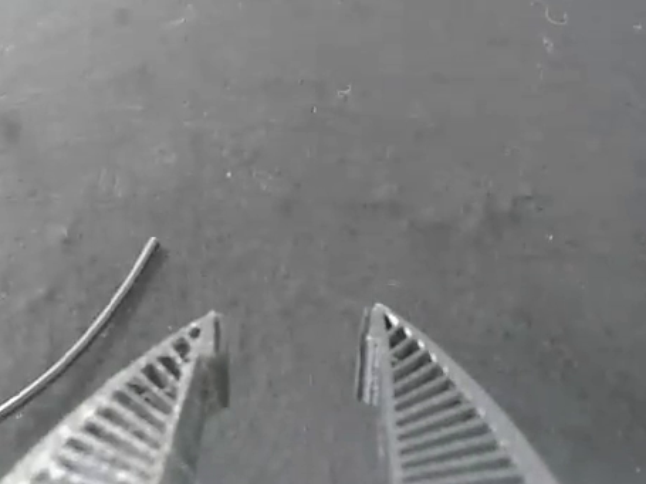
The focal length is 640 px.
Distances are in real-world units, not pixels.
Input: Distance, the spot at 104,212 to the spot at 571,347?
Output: I get 17.9cm.
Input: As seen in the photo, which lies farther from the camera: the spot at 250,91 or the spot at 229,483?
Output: The spot at 250,91 is more distant.
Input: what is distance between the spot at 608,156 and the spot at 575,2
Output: Looks like 8.3cm.
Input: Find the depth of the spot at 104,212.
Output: I'd estimate 25.7cm.
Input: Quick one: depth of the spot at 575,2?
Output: Approximately 28.6cm.
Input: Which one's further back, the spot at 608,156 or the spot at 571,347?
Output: The spot at 608,156 sits farther back.
